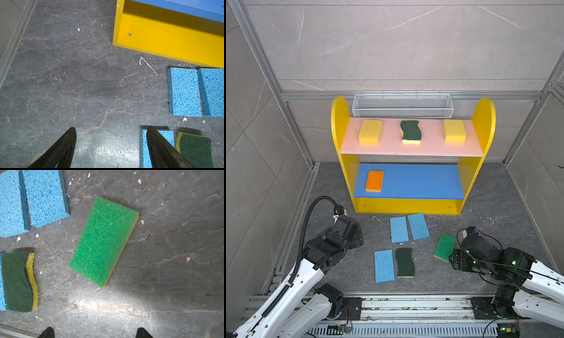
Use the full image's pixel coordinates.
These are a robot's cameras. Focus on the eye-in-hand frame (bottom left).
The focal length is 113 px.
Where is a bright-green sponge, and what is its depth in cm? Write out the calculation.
Position in the image: (103, 240)
Opposite edges: (82, 233), (122, 251)
Apparent size = sqrt((122 - 82)^2 + (251 - 233)^2) = 44 px
Actual size: about 6.8 cm
Distance = focal length * actual size / apparent size = 113 * 6.8 / 44 = 17.5 cm
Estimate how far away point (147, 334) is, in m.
0.081
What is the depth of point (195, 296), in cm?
15.4
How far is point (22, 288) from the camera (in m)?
0.219
